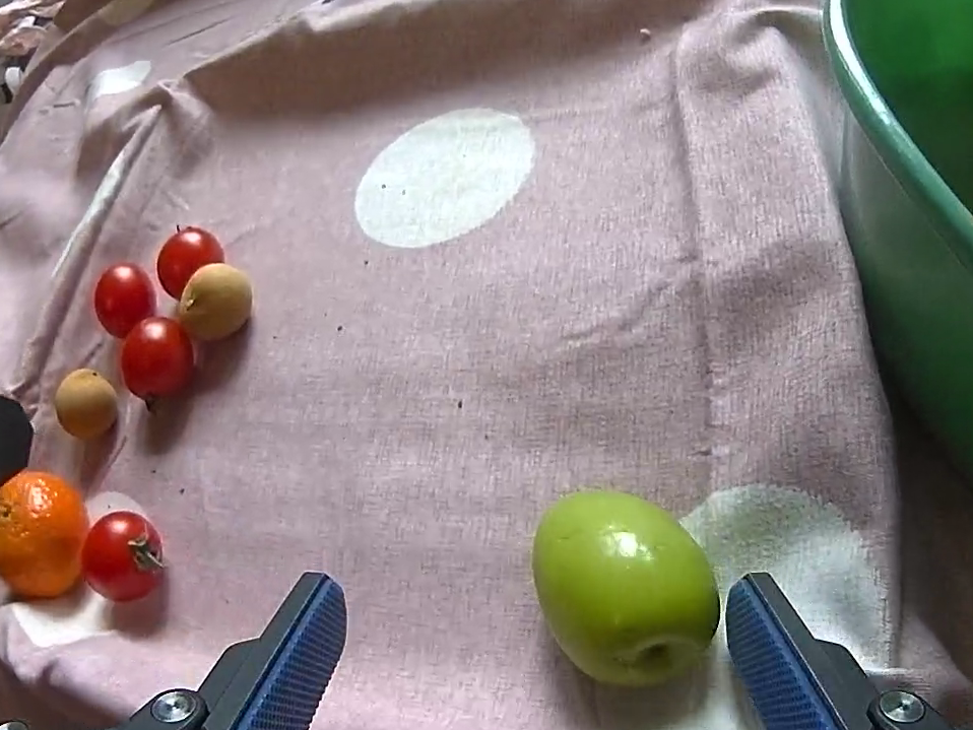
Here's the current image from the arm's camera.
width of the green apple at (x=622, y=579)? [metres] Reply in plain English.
A gripper closing on the green apple at (x=622, y=579) needs an opening of about 0.031 m.

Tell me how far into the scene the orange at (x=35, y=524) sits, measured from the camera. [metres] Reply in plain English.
The camera is separated from the orange at (x=35, y=524) by 0.147 m.

